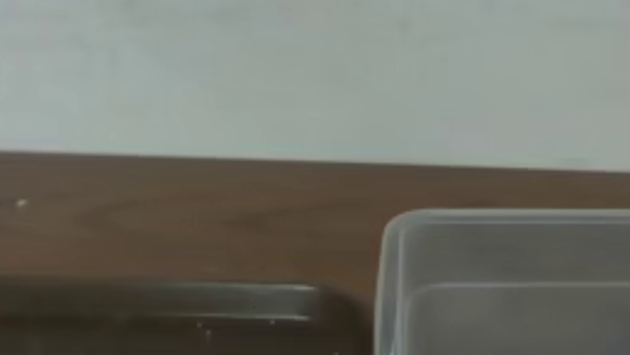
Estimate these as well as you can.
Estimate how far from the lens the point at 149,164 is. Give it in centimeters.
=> 64.2 centimeters.
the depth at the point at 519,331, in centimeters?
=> 33.8 centimeters.
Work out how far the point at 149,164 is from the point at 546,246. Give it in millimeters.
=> 394 millimeters.
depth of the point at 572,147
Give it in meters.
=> 0.605 meters.
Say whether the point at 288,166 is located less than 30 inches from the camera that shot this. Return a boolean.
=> True
